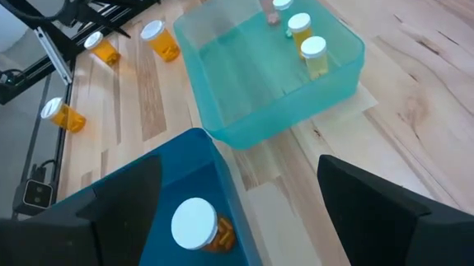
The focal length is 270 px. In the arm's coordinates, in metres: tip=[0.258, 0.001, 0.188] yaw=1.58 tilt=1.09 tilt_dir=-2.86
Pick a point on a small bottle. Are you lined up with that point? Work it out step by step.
Small bottle: at (313, 48)
Where the gripper would land if it went straight down: (323, 258)
Offset right in the image ≈ 0.048 m (measured parallel to the ground, though from here the point appears left of the landing spot)
Offset up in the image ≈ 0.194 m
Image right, in the arm's axes = (cos(yaw), sin(yaw)) = (cos(1.58), sin(1.58)) = (-0.009, 1.000)
Image up, in the arm's axes = (-sin(yaw), cos(yaw)) = (-1.000, -0.009)
Move = offset right · image right + offset up · image up = 0.048 · (-0.009, 1.000) + 0.194 · (-1.000, -0.009) = (-0.194, 0.046) m
Goal = tip + move = (0.258, 0.001) + (-0.194, 0.046) = (0.064, 0.047) m
Distance to move = √((-0.194)² + 0.046²) = 0.199 m
Lined up (within 0.02 m)? 0.199 ≥ 0.02, so no
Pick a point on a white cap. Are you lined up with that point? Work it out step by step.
White cap: at (194, 219)
Where the gripper would land if it went straight down: (323, 258)
Offset right in the image ≈ -0.096 m
Offset up in the image ≈ 0.029 m
Image right, in the arm's axes = (cos(yaw), sin(yaw)) = (cos(1.58), sin(1.58)) = (-0.009, 1.000)
Image up, in the arm's axes = (-sin(yaw), cos(yaw)) = (-1.000, -0.009)
Move = offset right · image right + offset up · image up = -0.096 · (-0.009, 1.000) + 0.029 · (-1.000, -0.009) = (-0.028, -0.096) m
Goal = tip + move = (0.258, 0.001) + (-0.028, -0.096) = (0.230, -0.095) m
Distance to move = √((-0.028)² + (-0.096)²) = 0.100 m
Lined up (within 0.02 m)? 0.100 ≥ 0.02, so no
